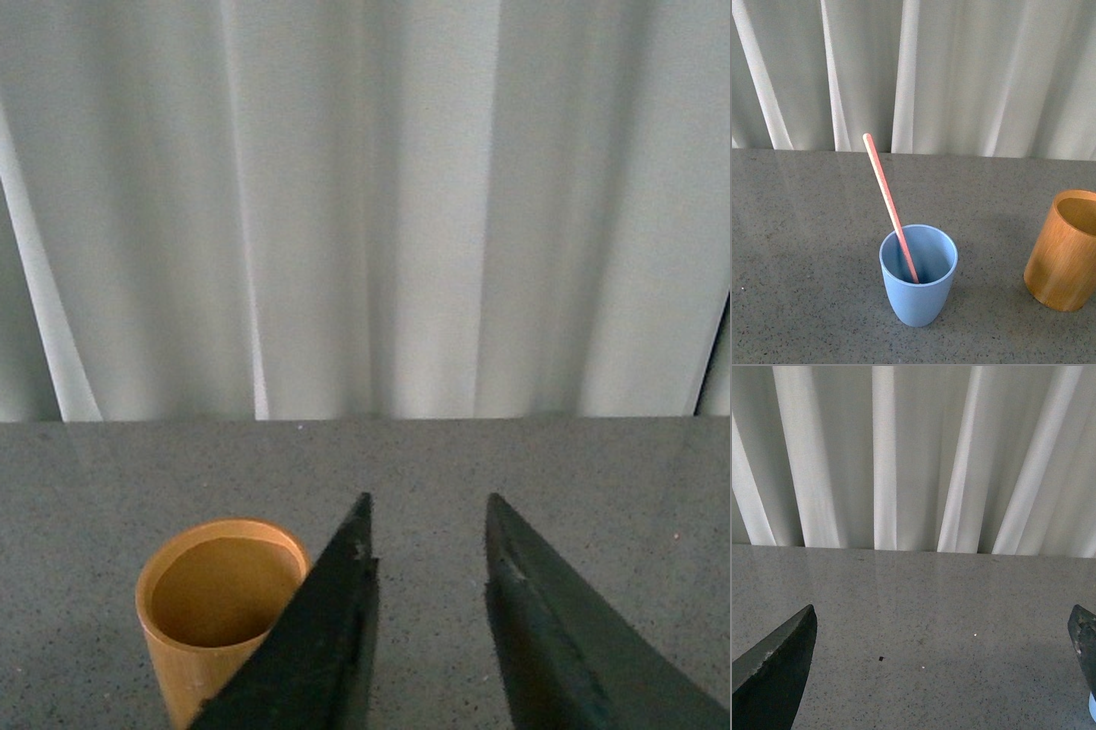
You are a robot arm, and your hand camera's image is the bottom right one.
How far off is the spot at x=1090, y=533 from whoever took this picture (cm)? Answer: The spot at x=1090, y=533 sits about 63.2cm away.
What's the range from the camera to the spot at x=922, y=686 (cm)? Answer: 38.0cm, roughly.
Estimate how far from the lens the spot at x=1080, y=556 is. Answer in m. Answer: Somewhere near 0.659m.
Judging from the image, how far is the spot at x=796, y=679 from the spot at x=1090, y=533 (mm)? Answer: About 683mm.
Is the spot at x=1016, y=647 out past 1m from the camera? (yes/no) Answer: no
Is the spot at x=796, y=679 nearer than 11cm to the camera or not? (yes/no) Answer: yes
